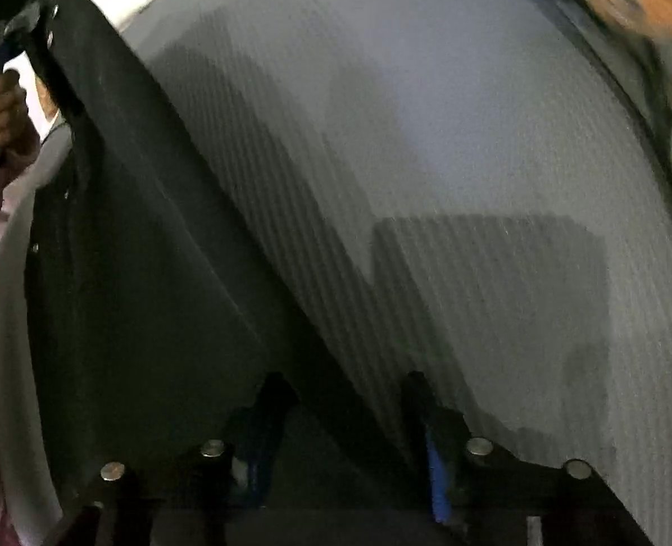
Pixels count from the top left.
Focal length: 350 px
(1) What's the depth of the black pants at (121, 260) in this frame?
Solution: roughly 18.0 centimetres
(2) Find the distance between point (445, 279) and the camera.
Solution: roughly 12.1 centimetres
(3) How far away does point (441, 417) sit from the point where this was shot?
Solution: roughly 8.8 centimetres
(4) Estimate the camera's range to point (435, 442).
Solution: roughly 7.8 centimetres
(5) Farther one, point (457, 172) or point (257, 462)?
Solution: point (457, 172)
